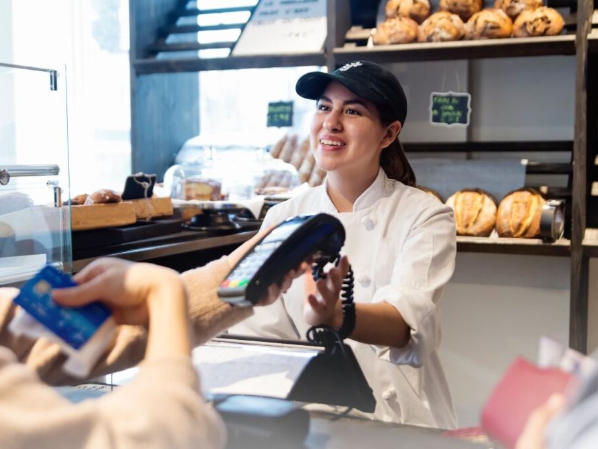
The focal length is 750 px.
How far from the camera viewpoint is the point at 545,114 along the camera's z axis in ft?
9.73

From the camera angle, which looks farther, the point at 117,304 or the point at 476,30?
the point at 476,30

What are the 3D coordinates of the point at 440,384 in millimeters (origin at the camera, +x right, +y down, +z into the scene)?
(336, 378, 1771)

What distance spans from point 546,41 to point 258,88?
4.61 feet

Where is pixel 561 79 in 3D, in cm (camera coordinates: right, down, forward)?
(103, -57, 295)

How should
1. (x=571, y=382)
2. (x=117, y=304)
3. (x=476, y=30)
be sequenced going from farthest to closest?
(x=476, y=30) > (x=117, y=304) > (x=571, y=382)

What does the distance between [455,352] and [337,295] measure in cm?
192

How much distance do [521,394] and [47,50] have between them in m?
3.13

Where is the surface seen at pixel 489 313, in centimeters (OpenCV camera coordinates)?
(78, 37, 308)

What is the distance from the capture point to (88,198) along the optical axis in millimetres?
2301

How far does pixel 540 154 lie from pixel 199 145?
1.55 meters

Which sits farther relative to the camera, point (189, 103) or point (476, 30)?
point (189, 103)

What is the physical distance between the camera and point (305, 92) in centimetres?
189

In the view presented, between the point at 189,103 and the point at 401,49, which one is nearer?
the point at 401,49

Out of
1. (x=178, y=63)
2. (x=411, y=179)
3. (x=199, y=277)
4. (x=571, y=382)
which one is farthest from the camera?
(x=178, y=63)

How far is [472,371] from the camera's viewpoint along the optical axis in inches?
121

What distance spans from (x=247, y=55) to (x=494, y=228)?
1.17 m

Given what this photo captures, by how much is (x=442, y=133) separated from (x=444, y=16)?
57cm

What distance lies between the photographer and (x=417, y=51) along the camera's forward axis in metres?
2.74

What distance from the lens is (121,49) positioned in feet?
11.7

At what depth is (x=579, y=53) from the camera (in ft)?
8.24

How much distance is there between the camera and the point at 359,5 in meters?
3.07

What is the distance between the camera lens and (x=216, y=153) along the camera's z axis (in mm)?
3148
